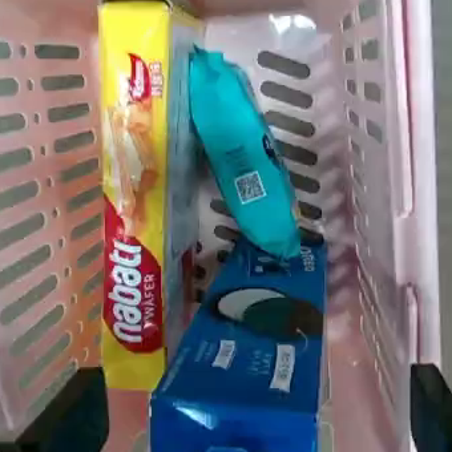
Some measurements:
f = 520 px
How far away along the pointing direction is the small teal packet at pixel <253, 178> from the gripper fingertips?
0.138 m
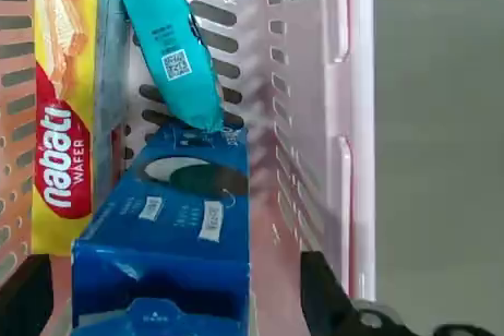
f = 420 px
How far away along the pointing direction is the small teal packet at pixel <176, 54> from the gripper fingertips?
0.103 m
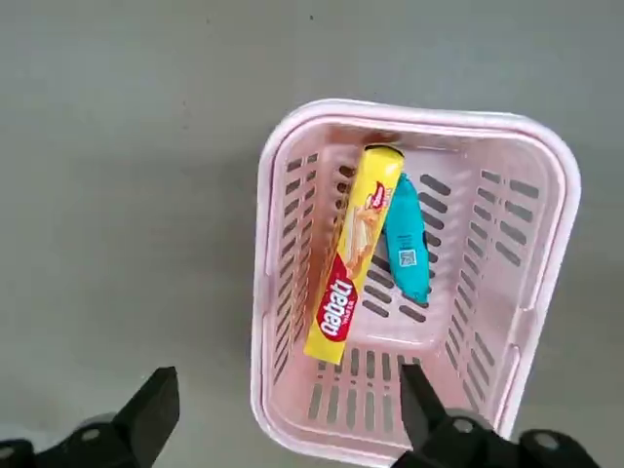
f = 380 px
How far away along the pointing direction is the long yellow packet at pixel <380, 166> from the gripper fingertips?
0.147 m
